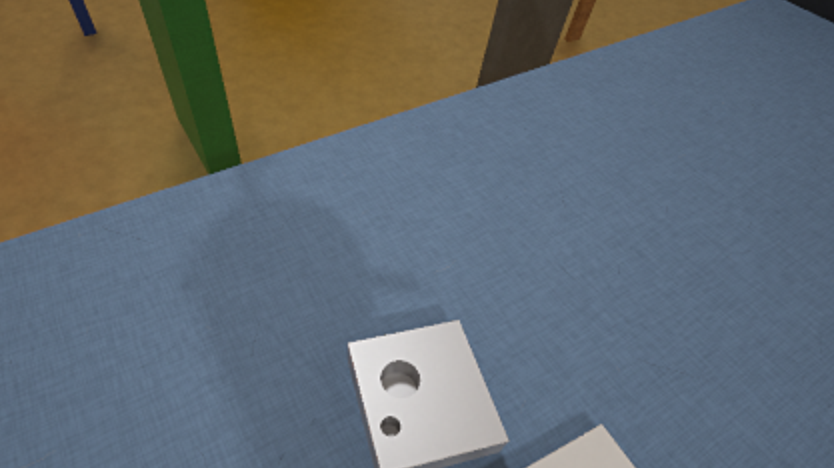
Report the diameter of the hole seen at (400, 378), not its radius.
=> 2.1 cm
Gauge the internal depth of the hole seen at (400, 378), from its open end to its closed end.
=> 1.6 cm
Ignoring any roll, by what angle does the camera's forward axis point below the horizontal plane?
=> 49°
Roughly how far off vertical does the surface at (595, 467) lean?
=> 89°
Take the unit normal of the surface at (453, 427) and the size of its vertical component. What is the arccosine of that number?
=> 0°
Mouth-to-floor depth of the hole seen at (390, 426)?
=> 1.2 cm
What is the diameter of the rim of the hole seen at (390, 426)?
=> 1.0 cm
